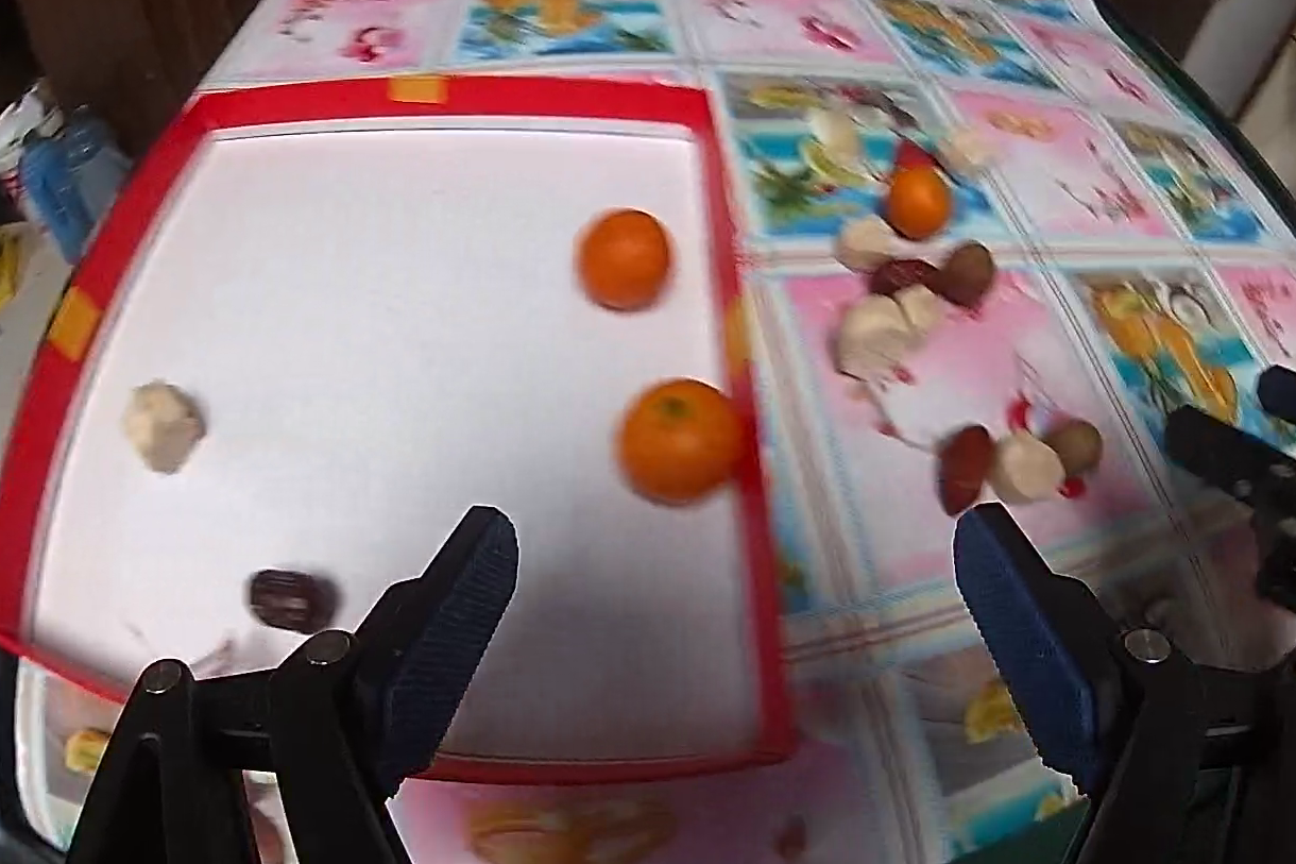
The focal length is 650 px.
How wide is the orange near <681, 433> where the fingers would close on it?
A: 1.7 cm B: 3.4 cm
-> B
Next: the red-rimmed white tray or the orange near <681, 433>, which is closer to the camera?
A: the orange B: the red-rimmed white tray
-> A
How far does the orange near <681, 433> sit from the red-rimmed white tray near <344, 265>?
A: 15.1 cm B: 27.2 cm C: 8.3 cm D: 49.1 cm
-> A
